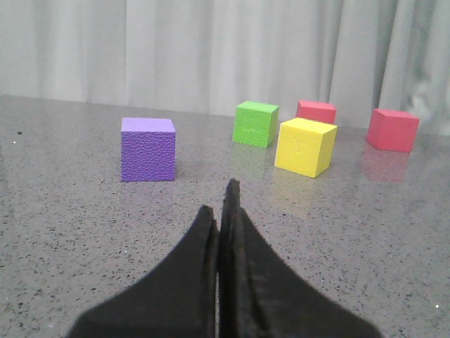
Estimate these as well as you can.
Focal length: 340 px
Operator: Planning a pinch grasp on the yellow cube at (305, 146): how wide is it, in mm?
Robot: 78 millimetres
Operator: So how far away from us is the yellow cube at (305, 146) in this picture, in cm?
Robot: 45.5 centimetres
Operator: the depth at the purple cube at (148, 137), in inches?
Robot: 15.2 inches
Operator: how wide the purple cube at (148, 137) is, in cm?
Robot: 5.8 centimetres
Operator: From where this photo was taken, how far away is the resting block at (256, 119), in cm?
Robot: 55.8 centimetres
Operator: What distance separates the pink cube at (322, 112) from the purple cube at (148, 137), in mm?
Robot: 349 millimetres
